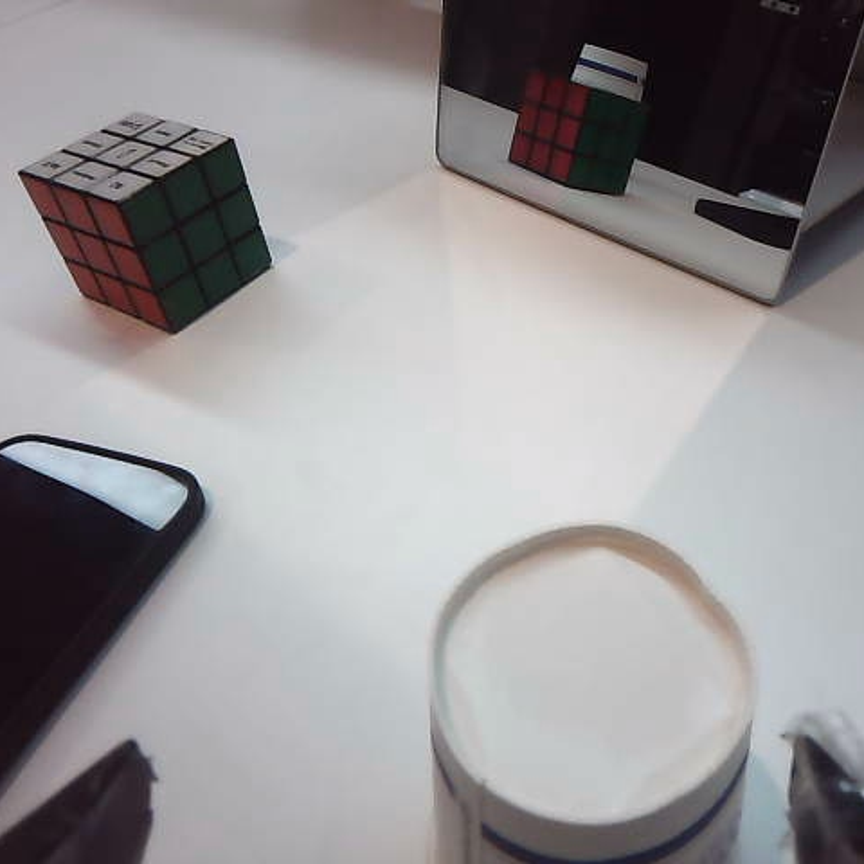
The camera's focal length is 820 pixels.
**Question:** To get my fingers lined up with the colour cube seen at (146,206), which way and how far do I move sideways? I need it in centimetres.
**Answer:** left by 14.2

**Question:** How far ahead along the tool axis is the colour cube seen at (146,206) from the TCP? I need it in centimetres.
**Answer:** 23.1

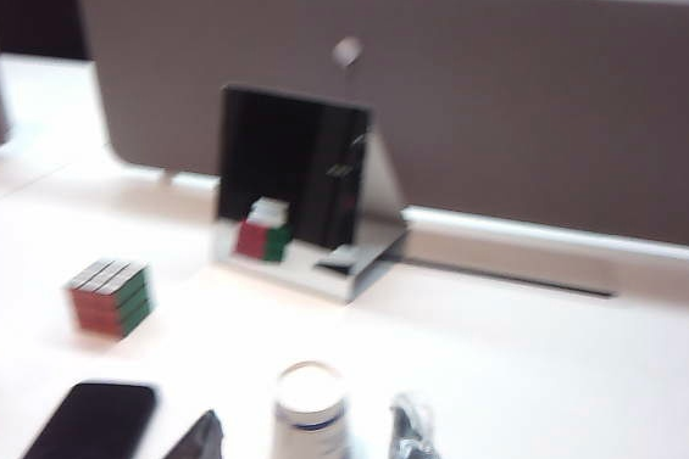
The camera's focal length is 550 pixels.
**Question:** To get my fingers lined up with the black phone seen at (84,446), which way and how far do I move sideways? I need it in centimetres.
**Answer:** left by 21.3

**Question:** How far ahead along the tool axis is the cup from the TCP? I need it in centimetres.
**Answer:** 18.2

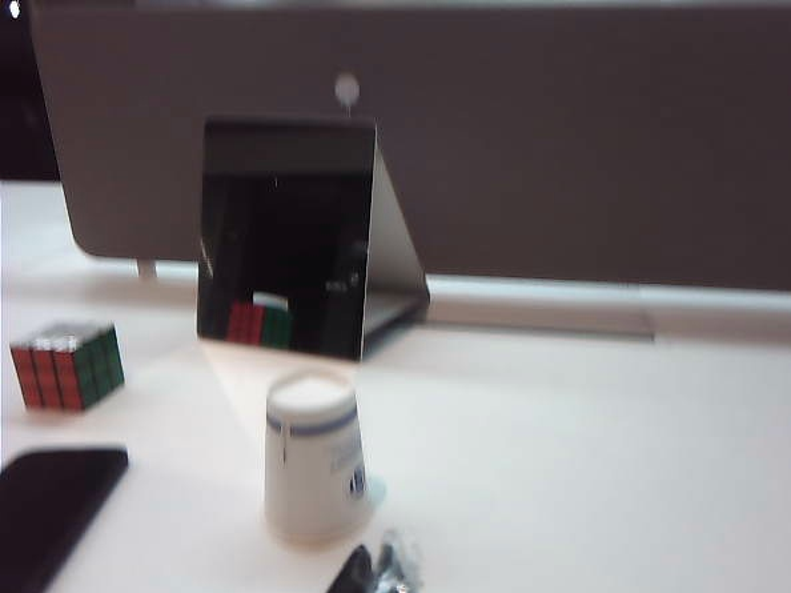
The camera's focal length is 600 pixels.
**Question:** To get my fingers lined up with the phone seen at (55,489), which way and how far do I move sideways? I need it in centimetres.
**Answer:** left by 24.4

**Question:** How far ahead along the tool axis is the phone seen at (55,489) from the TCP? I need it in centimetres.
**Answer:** 21.5

